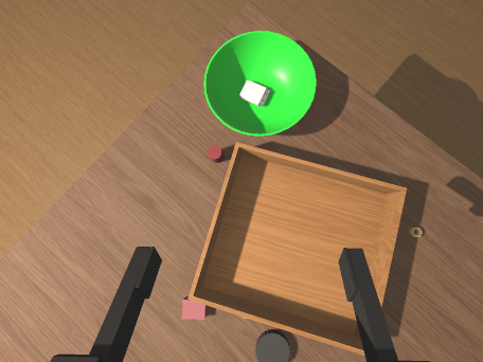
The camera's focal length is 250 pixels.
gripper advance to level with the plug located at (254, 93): 36 centimeters
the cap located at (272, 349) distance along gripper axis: 3 centimeters
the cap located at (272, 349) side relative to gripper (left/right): right
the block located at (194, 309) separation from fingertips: 33 centimeters
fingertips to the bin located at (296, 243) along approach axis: 16 centimeters
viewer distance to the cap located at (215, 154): 42 centimeters
